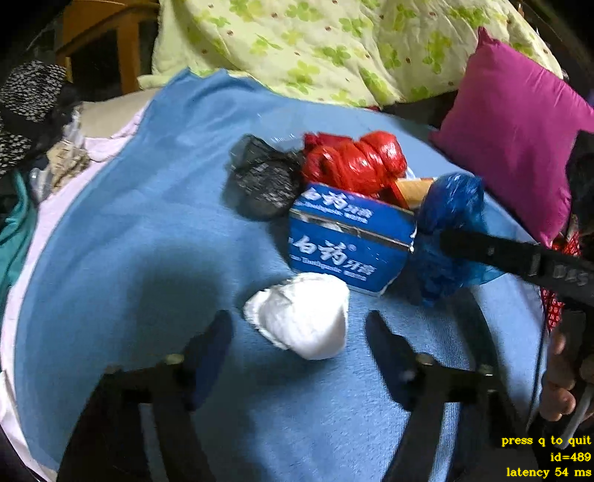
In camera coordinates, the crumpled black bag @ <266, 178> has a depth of 190 mm.
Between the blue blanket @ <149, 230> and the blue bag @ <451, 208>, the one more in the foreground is the blue bag.
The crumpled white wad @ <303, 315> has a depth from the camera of 127 mm.
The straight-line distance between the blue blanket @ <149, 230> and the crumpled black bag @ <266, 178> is 131 mm.
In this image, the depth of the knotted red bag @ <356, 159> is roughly 170 mm.
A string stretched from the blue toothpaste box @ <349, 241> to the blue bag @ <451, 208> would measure 73 mm.
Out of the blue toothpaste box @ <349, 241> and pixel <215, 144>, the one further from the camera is pixel <215, 144>.
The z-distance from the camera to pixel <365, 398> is 130 mm.
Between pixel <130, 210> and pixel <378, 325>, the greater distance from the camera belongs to pixel <130, 210>.
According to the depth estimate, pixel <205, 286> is 172 mm from the camera.
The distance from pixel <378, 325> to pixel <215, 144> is 334 mm.
